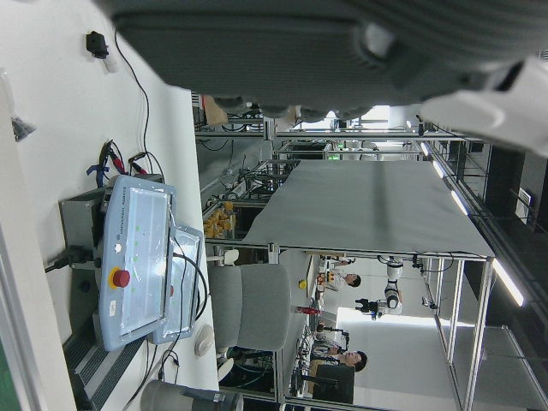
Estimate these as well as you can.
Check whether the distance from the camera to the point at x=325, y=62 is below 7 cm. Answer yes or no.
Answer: no
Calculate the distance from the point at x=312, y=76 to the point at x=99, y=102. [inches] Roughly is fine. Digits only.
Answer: 30
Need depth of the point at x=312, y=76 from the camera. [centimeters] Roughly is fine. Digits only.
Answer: 9
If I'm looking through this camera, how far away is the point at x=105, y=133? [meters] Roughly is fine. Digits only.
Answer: 0.78
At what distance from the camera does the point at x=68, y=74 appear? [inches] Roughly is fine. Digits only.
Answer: 27
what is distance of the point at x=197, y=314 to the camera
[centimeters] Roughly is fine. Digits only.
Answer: 116
